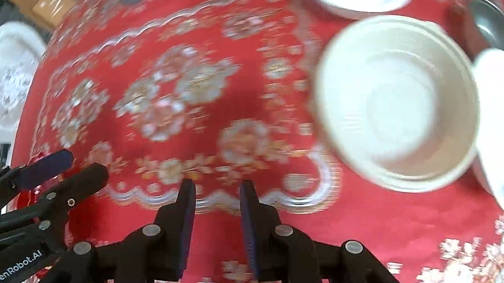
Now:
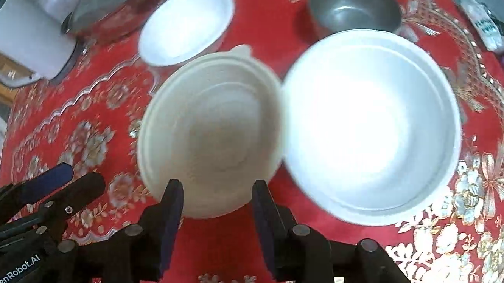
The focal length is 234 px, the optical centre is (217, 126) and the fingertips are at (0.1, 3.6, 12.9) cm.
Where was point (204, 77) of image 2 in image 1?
[389, 37]
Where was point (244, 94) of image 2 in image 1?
[422, 71]
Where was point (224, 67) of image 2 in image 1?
[416, 36]
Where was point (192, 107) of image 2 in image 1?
[365, 64]
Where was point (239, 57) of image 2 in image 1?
[435, 33]
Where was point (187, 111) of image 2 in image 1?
[360, 67]
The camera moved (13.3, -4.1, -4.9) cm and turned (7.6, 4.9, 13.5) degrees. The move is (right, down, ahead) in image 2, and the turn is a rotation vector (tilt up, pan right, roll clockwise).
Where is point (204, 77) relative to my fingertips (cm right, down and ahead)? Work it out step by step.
In image 1: (389, 37)
Lens distortion: too large to triangulate
Estimated depth ≈ 22.3 cm
Right of the camera = (x - centre x) * depth / focal length = (204 - 217) * 22.3 / 234 = -1.2 cm
Down from the camera = (y - centre y) * depth / focal length = (77 - 126) * 22.3 / 234 = -4.7 cm
From the fingertips = (right, down, depth) - fingertips = (-1.2, -4.7, 22.3) - (0.1, 3.6, 12.9) = (-1.3, -8.3, 9.4) cm
Would the fingertips close on that exact spot? no
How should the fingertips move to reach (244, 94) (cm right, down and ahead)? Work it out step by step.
In image 1: (422, 71)
Lens distortion: too large to triangulate
Estimated depth ≈ 21.4 cm
Right of the camera = (x - centre x) * depth / focal length = (244 - 217) * 21.4 / 234 = 2.5 cm
Down from the camera = (y - centre y) * depth / focal length = (94 - 126) * 21.4 / 234 = -2.9 cm
From the fingertips = (right, down, depth) - fingertips = (2.5, -2.9, 21.4) - (0.1, 3.6, 12.9) = (2.4, -6.5, 8.5) cm
Would the fingertips close on that exact spot? no
